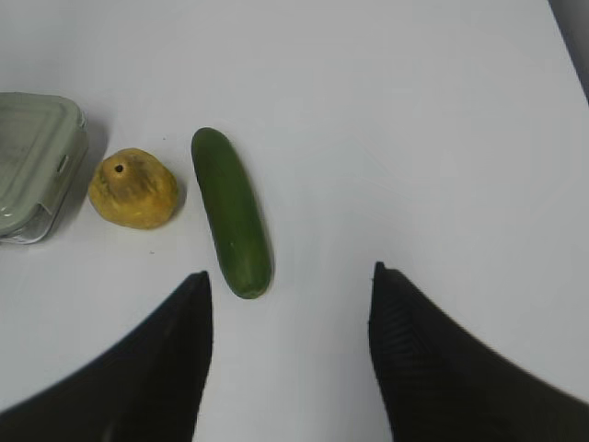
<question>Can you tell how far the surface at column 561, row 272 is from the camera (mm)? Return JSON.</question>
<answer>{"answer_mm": 382}</answer>
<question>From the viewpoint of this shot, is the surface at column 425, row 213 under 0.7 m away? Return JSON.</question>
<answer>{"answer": true}</answer>
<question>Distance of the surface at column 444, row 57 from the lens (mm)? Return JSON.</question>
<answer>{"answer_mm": 517}</answer>
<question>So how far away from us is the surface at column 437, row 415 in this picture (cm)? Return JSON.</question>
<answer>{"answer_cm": 7.4}</answer>
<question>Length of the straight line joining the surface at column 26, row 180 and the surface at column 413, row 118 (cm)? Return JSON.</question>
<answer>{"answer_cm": 36.1}</answer>
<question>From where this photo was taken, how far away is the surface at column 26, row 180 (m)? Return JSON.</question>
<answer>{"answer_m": 0.365}</answer>
